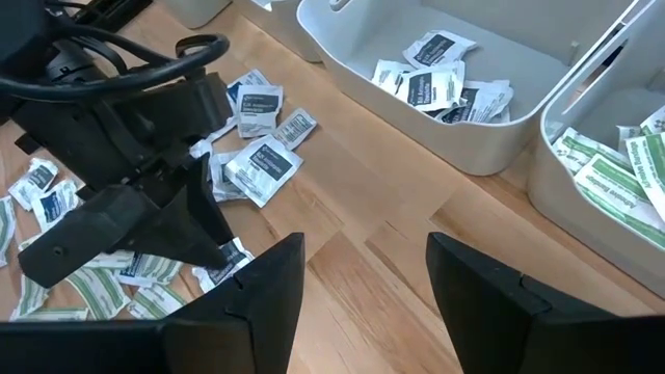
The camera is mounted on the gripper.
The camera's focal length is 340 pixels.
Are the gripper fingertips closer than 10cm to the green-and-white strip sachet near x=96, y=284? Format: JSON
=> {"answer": false}
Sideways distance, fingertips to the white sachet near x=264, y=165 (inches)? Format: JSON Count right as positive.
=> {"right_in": -3.0}
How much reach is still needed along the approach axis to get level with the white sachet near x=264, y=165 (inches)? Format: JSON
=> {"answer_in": 7.6}
